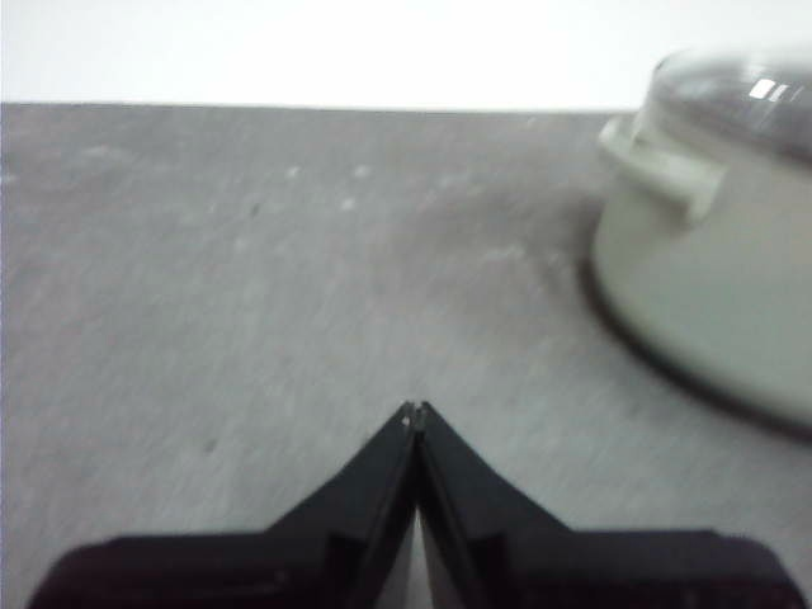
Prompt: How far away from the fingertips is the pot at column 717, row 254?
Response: 21.5 cm

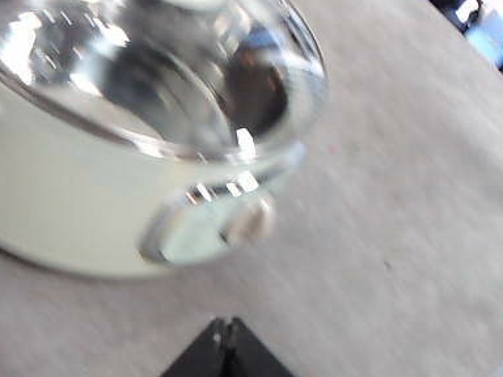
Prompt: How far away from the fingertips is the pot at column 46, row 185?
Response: 19.7 cm

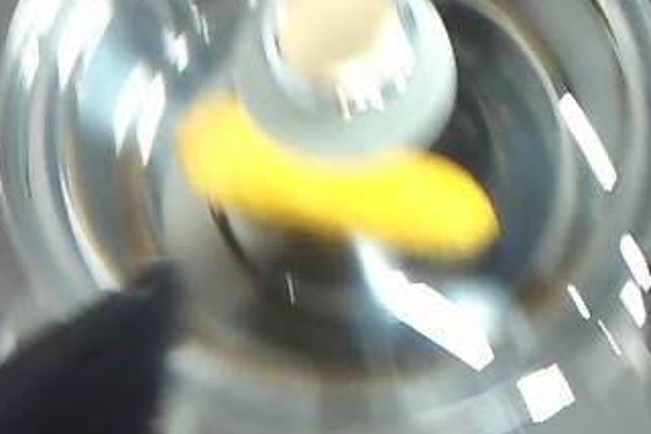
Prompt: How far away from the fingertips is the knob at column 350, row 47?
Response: 15.0 cm

